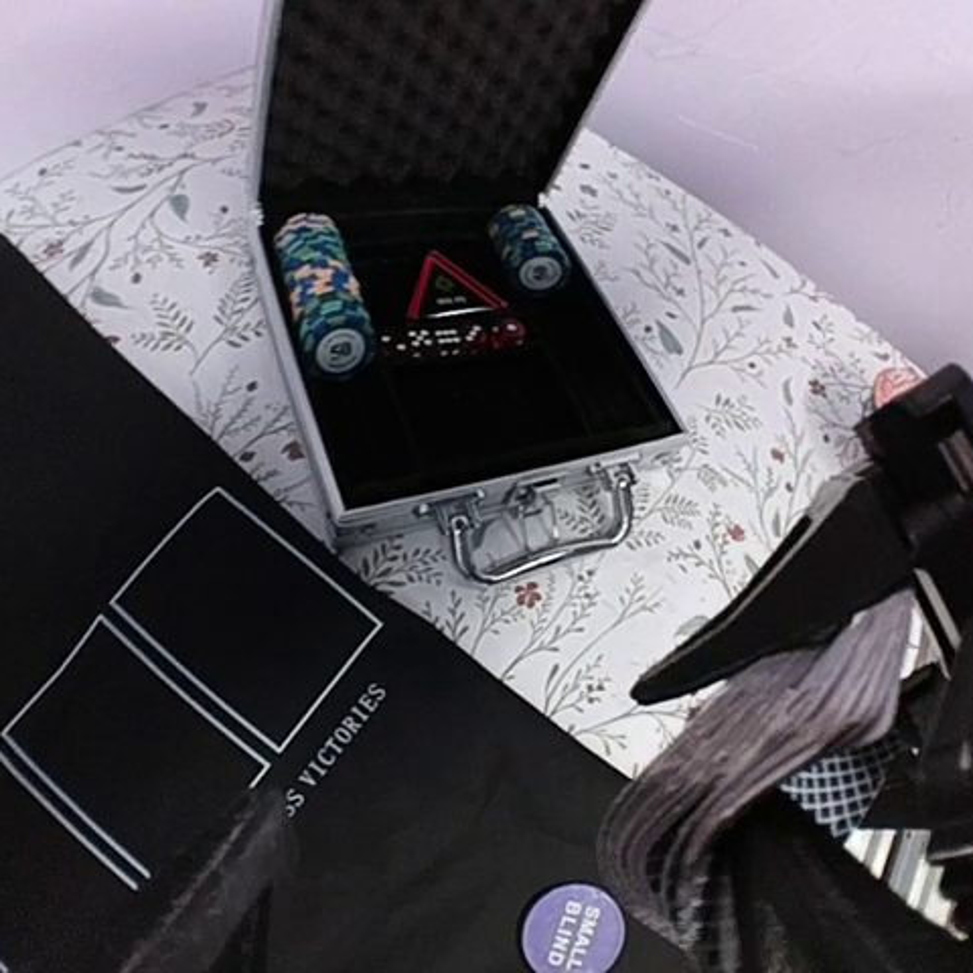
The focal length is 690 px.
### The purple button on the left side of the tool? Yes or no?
no

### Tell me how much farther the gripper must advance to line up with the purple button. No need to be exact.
79 mm

